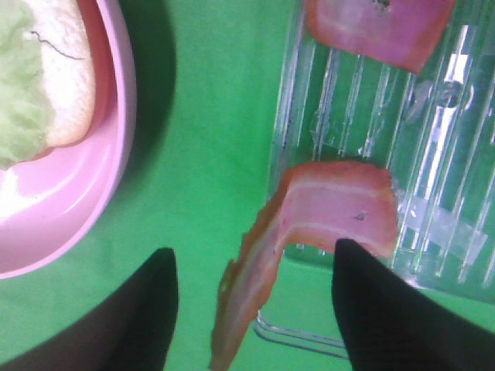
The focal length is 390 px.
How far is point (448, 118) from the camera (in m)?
0.17
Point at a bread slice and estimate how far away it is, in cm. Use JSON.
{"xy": [69, 85], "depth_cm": 16.9}
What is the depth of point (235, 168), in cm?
19.2
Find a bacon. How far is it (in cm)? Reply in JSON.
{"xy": [397, 32], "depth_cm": 15.5}
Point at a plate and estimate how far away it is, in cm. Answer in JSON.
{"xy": [56, 195], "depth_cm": 20.5}
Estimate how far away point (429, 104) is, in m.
0.17
